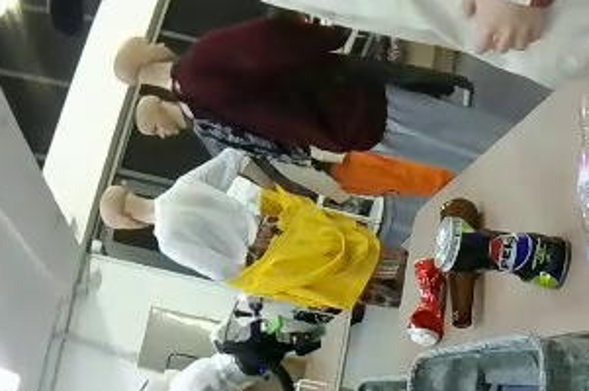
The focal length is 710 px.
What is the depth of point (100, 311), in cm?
521.5
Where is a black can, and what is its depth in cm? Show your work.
Position in the image: (539, 259)
Edges: (436, 242), (569, 267)
Apparent size = √((569 - 436)² + (267 - 242)²) = 135 px
True size ≈ 13.9 cm
Depth = focal length · true size / apparent size = 710 · 13.9 / 135 = 73.1 cm
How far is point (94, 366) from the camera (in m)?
5.137
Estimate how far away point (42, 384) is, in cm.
499.3
